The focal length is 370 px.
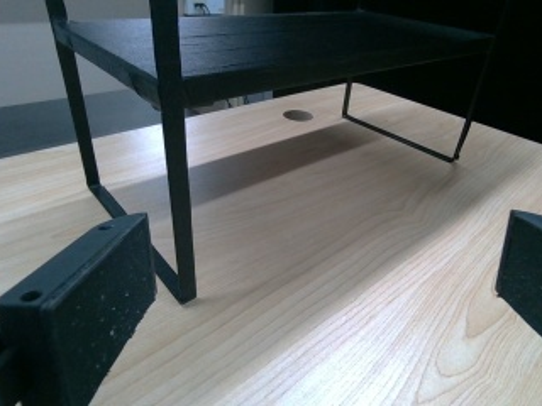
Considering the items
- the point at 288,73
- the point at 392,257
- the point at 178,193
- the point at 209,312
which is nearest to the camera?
the point at 178,193

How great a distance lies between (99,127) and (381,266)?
163.6cm

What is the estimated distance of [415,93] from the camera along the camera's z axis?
1166mm

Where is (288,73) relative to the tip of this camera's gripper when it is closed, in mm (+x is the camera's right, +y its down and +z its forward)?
(-2, -103, 162)

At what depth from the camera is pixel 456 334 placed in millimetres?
306

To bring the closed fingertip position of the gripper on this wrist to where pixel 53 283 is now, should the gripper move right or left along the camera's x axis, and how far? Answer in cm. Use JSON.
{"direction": "left", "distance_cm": 5.2}

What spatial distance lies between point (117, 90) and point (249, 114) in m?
1.141

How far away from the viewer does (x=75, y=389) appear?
6.3cm

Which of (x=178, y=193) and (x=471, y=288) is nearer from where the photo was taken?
(x=178, y=193)

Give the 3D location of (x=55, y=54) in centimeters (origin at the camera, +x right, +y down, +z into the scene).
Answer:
(-81.0, -55.7, 139.8)

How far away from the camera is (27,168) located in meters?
0.486

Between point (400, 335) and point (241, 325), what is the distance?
134mm

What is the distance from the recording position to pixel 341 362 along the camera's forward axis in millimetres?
280

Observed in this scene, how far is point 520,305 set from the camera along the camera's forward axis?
8.6cm

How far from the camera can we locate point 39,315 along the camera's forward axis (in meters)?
0.057

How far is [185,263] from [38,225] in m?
0.209

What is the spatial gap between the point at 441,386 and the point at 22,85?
5.382 ft

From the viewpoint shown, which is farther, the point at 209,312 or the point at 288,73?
the point at 209,312

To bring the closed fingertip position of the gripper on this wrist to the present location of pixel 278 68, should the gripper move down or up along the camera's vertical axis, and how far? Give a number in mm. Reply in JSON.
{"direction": "up", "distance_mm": 104}

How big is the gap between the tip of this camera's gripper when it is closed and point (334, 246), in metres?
0.298

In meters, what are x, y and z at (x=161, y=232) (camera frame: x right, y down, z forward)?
(-0.117, 0.032, 0.400)

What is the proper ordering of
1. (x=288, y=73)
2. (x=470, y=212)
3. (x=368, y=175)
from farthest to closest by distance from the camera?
1. (x=368, y=175)
2. (x=470, y=212)
3. (x=288, y=73)

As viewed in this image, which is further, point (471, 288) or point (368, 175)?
point (368, 175)

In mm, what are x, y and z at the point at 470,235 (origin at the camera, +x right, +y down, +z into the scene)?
(239, 40, 429)

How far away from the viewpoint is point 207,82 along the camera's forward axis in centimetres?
22.4

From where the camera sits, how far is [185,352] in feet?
0.924

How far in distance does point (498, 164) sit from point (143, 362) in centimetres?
61.4
